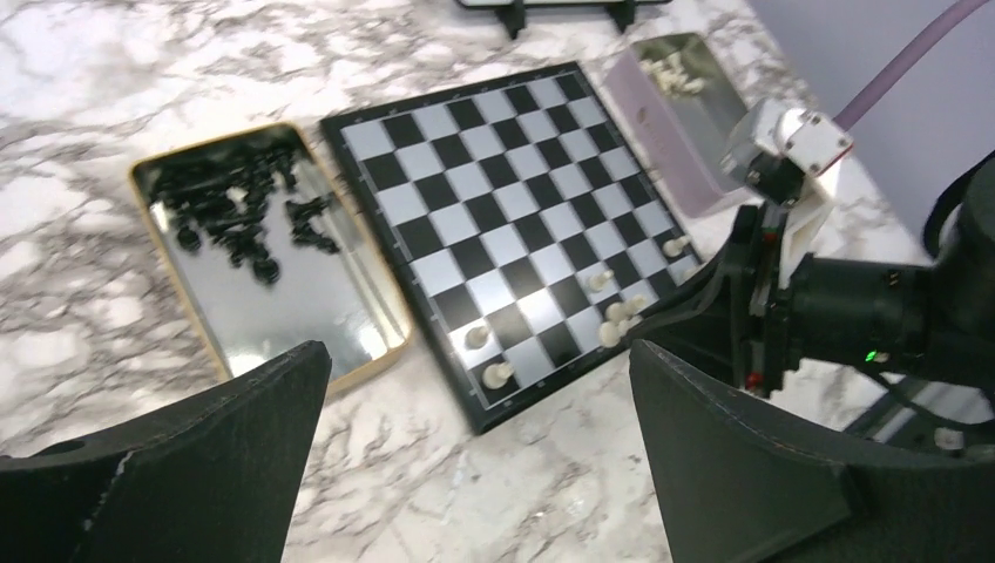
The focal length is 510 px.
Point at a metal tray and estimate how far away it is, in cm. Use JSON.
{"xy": [333, 302], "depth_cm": 38.2}
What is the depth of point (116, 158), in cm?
36.9
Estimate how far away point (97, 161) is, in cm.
36.5
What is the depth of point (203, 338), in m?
0.328
